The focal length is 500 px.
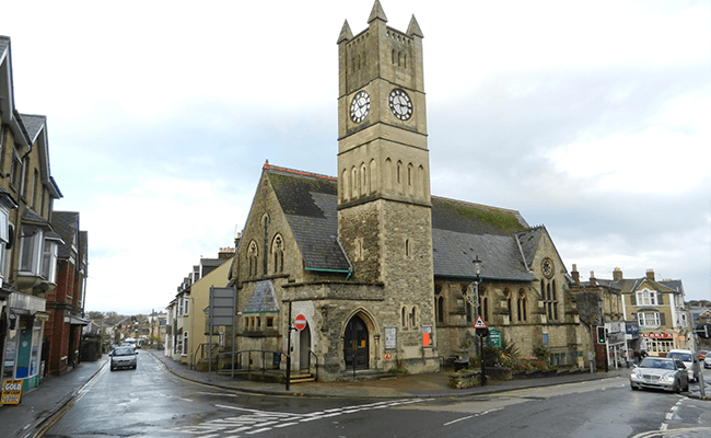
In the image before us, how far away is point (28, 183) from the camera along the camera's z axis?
2116cm

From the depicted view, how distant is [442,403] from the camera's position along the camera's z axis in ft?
57.4

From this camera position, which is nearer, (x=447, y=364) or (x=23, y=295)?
(x=23, y=295)

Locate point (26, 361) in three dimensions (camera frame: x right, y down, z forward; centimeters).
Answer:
(-1412, 613, 2141)

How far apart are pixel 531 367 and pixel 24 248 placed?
85.5 feet

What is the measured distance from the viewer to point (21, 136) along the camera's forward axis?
62.1 feet

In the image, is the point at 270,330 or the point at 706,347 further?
the point at 706,347

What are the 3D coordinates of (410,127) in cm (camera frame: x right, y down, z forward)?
(335, -554, 3020)

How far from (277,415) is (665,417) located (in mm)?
11134

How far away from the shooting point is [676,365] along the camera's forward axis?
2245cm

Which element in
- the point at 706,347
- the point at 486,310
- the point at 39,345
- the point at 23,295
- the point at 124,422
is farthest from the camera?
the point at 706,347

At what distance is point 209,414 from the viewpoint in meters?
14.8

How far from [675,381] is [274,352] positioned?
18.2m

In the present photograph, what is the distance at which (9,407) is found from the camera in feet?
53.5

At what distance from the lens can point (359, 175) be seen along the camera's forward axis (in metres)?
29.4

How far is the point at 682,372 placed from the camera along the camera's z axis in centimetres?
2178

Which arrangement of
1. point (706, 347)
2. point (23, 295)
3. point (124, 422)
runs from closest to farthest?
point (124, 422) → point (23, 295) → point (706, 347)

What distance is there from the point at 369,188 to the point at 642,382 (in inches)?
635

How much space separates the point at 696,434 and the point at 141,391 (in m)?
20.2

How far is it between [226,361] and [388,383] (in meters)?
12.2

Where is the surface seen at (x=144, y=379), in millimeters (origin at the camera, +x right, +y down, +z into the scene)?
(-11824, 8999, 27984)

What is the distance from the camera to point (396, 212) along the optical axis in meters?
28.1

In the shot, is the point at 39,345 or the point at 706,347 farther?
the point at 706,347
